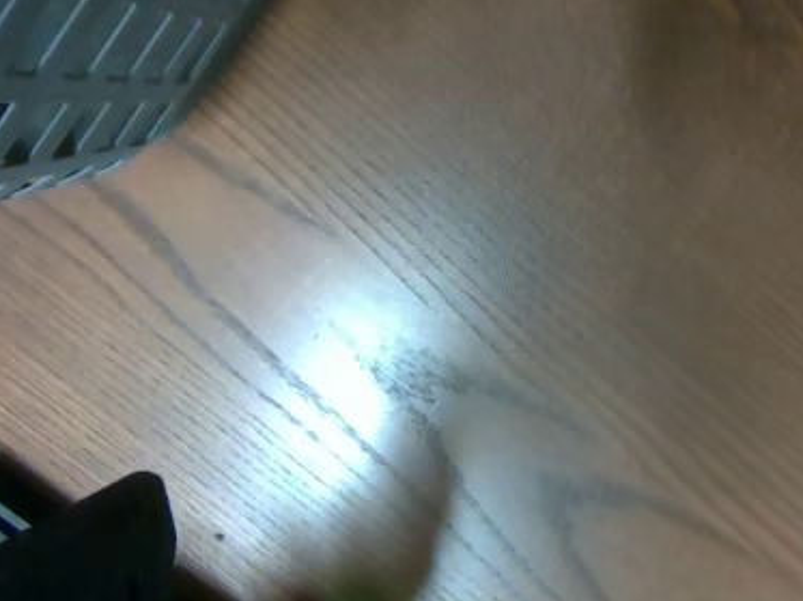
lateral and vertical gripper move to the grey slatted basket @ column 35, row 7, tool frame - Left 11.2 centimetres, up 5.5 centimetres
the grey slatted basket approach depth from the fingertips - 10.6 centimetres
